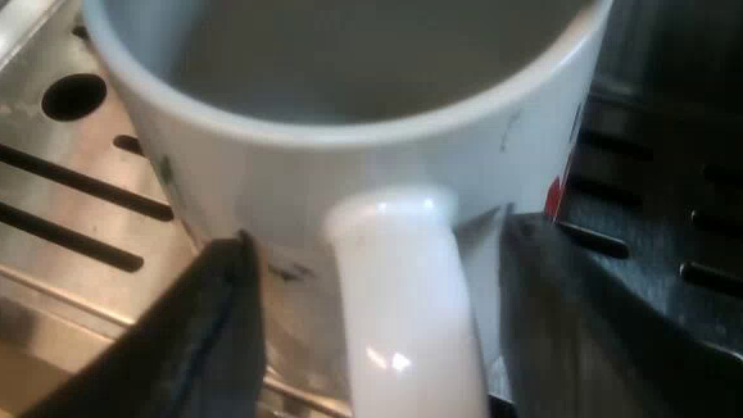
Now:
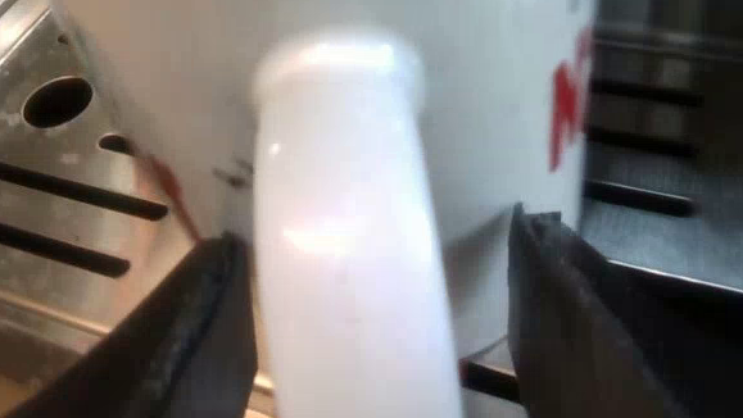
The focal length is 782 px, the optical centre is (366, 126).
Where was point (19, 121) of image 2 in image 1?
[38, 112]
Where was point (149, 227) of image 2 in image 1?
[159, 227]
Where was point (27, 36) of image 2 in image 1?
[43, 25]
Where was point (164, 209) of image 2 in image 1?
[169, 210]
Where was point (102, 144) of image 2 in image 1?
[115, 142]
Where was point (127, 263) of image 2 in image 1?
[141, 260]
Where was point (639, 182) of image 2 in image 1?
[587, 224]
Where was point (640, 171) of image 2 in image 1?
[589, 213]
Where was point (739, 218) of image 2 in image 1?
[666, 265]
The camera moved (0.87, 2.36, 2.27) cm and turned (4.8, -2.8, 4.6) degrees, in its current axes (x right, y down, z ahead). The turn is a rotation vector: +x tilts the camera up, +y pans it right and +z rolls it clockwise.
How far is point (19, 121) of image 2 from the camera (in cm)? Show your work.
Same point in image 1: (38, 112)
Lens distortion: small
Without the rotation = (38, 112) rotated by (-4.8, 2.8, -4.6) degrees = (84, 202)
Disparity in y = 202 − 121 = 81 px
Pixels from centre = 202 − 126 = 76 px
Depth = (focal length × move down − pixels from centre × move ahead) / disparity = (782 × 2.36 − 76 × 2.27) / 81 = (1845.52 − 172.52) / 81 = 1673 / 81 = 20.7 cm
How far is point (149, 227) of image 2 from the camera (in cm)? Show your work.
Same point in image 1: (159, 227)
Lens distortion: small
Without the rotation = (159, 227) rotated by (-4.8, 2.8, -4.6) degrees = (208, 308)
Disparity in y = 308 − 227 = 81 px
Pixels from centre = 308 − 126 = 182 px
Depth = (focal length × move down − pixels from centre × move ahead) / disparity = (782 × 2.36 − 182 × 2.27) / 81 = (1845.52 − 413.14) / 81 = 1432.38 / 81 = 17.7 cm
